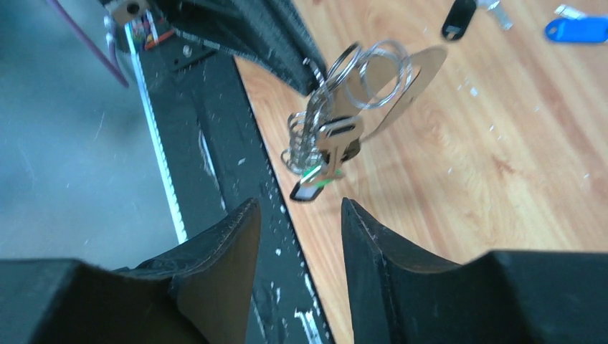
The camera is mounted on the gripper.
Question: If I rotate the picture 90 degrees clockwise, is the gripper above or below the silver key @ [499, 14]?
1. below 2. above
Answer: 2.

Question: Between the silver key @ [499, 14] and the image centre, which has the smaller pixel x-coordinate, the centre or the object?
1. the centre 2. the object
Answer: 1.

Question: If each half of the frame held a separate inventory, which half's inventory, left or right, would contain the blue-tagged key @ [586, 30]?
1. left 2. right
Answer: 2.

